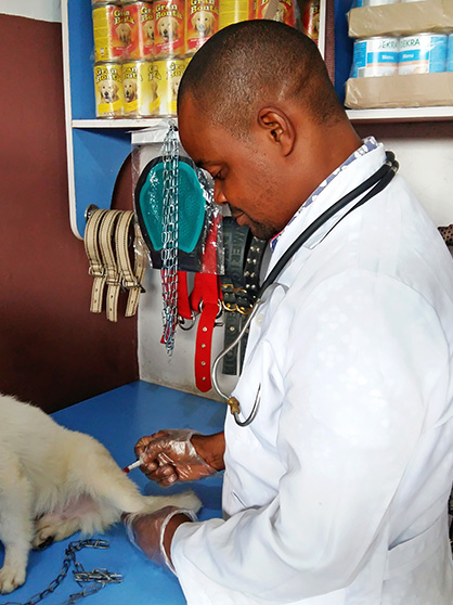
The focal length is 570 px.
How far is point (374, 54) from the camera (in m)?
0.99
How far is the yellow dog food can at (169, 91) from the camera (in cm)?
131.2
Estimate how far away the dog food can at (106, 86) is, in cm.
141.0
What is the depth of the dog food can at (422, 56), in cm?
96.1
